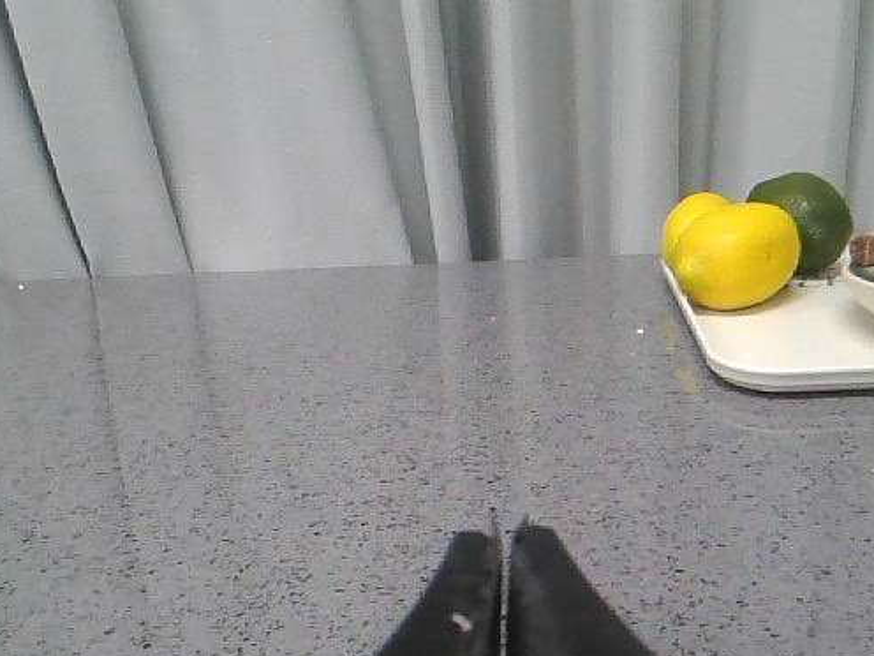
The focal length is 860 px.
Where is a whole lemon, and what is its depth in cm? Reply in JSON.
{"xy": [737, 254], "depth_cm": 49.9}
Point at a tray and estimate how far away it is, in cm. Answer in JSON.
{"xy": [807, 339], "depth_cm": 47.3}
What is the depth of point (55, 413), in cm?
45.6
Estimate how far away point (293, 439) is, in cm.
40.3
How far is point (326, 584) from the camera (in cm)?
28.8
